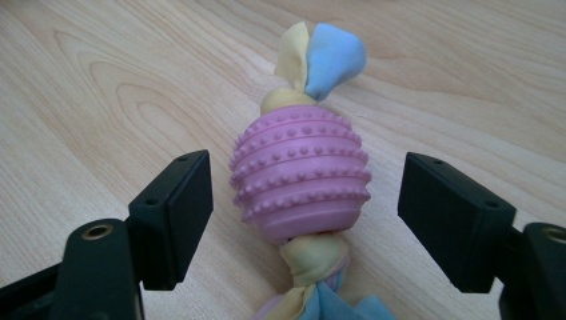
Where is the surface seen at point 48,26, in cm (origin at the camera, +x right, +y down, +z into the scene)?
(-16.8, -9.6, 20.8)

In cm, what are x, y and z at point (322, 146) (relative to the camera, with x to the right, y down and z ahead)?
(1.4, -0.5, 10.1)

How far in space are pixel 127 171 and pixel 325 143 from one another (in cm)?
11.4

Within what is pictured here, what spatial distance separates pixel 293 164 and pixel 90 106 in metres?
0.149

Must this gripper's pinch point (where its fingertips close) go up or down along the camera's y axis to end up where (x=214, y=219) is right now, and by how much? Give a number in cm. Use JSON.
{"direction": "down", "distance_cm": 2.3}

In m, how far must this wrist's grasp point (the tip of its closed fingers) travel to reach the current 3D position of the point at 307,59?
0.054

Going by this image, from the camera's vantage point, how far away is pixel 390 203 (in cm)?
14.3

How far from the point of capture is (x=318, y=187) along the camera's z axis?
0.317ft

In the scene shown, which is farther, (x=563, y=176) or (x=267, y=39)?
(x=267, y=39)

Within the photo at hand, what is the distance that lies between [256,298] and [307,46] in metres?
0.115

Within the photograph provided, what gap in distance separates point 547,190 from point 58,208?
24.9 centimetres

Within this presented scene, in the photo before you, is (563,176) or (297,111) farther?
(563,176)

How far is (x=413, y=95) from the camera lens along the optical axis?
167mm

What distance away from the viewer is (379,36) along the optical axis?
0.607 ft

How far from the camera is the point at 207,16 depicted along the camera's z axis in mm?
201

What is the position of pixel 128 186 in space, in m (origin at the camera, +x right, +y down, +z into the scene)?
(-0.082, 0.014, 0.154)

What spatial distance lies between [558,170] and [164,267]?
18.5 centimetres

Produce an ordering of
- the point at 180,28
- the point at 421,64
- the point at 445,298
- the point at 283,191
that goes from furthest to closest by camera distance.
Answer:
the point at 180,28 → the point at 421,64 → the point at 445,298 → the point at 283,191

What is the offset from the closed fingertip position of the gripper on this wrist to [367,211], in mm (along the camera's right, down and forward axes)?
(33, 19, 30)

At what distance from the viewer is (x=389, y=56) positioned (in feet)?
0.586

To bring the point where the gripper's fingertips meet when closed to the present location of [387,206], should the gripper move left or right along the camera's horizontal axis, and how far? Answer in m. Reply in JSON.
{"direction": "right", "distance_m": 0.043}

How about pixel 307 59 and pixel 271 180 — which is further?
pixel 307 59

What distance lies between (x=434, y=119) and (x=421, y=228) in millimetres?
94

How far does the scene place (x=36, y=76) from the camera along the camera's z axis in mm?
189

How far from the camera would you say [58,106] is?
178 millimetres

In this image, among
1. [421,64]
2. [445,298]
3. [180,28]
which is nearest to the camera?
[445,298]

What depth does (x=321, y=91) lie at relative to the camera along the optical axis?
5.08 inches
